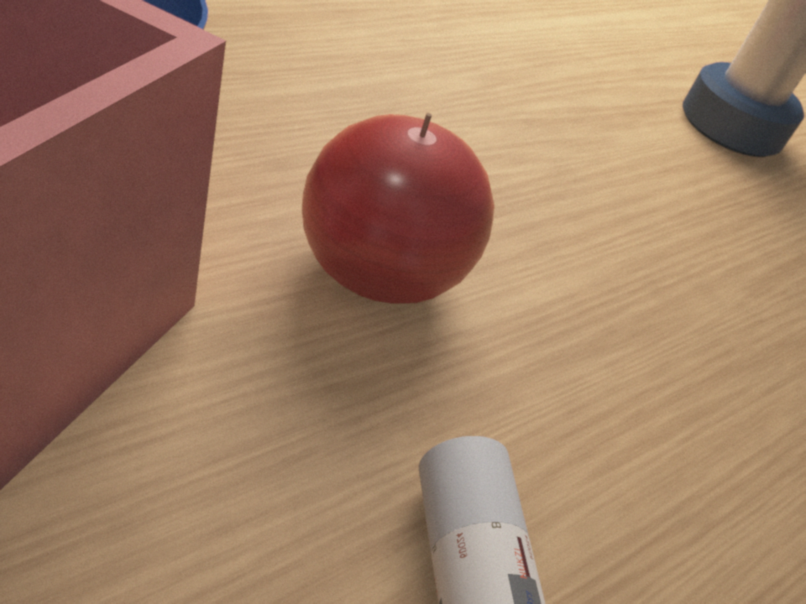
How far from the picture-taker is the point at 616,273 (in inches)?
16.74

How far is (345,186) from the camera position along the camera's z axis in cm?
31.2

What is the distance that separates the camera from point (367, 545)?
27.1cm

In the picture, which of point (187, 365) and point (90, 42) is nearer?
point (90, 42)

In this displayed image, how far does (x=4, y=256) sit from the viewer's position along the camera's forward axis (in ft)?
0.649

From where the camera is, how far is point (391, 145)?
0.315 meters

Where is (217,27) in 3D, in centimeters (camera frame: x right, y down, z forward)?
(-11.8, -17.5, 50.4)

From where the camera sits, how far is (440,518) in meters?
0.259

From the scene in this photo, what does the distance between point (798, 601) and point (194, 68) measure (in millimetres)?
290

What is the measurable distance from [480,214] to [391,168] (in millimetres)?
43

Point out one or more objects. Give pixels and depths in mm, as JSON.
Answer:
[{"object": "battery", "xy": [477, 525], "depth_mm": 251}]

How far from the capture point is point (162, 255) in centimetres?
27.9

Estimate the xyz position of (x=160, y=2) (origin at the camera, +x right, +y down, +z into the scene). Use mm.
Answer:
(-142, -176, 464)

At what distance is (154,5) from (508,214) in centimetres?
24.1

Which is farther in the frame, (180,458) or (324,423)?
(324,423)

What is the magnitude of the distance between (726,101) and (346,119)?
27.7 centimetres

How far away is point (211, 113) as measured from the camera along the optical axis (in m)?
0.263

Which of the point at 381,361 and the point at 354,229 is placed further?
the point at 381,361
